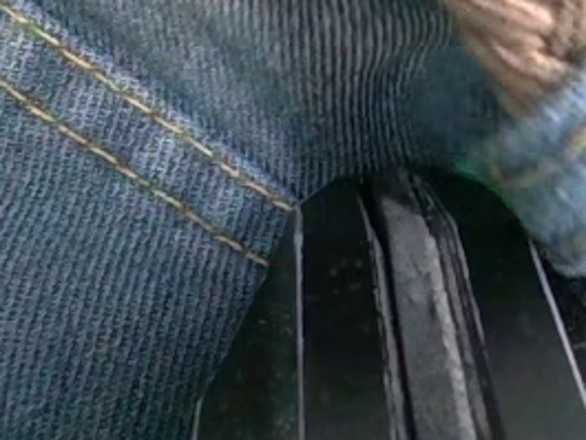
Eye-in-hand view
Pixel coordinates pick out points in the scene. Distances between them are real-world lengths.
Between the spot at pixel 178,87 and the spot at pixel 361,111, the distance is 19 mm.
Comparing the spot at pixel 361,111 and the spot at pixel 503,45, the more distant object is the spot at pixel 361,111.
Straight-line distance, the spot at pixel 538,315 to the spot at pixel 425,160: 27 mm.
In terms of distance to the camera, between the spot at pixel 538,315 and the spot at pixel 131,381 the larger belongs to the spot at pixel 131,381.
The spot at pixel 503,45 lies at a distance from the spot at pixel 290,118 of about 34 mm.
